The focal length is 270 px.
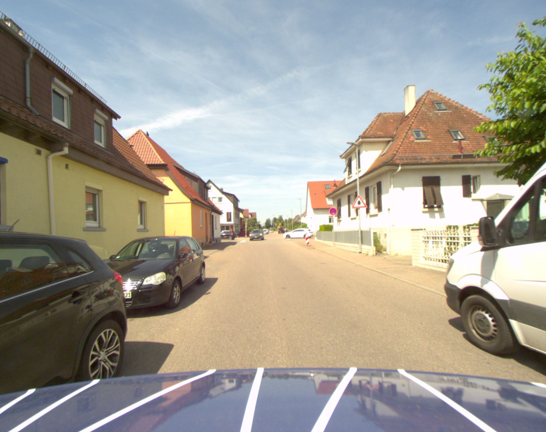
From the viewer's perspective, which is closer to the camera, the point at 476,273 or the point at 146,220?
the point at 476,273

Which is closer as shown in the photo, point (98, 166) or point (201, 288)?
point (201, 288)

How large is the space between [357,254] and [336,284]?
8288 mm

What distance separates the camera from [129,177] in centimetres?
1021

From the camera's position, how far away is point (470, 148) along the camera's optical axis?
15434mm

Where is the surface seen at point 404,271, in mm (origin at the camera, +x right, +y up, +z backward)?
(4652, -1999, -9847)

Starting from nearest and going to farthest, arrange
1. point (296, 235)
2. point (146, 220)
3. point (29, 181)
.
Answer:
point (29, 181) → point (146, 220) → point (296, 235)

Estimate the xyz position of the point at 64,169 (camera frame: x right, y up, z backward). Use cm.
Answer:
(-553, 121, -709)

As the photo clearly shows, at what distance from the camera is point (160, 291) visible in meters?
4.92

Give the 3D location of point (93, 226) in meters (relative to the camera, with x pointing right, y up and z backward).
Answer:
(-5.74, -0.34, -8.47)

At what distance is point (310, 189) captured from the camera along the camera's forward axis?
48192 mm

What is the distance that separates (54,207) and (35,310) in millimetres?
5804

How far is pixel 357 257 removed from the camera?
48.0ft

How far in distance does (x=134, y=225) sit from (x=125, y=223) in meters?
0.75

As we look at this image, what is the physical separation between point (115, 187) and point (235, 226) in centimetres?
4907

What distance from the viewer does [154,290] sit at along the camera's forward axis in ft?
16.1

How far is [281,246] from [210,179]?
1448 inches

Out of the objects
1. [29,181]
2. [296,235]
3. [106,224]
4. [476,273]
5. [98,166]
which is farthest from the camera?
[296,235]

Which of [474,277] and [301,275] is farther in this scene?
[301,275]

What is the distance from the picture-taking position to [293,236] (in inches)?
1593

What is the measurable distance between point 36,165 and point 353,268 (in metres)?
10.7

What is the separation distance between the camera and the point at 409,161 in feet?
47.8

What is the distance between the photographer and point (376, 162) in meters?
18.2
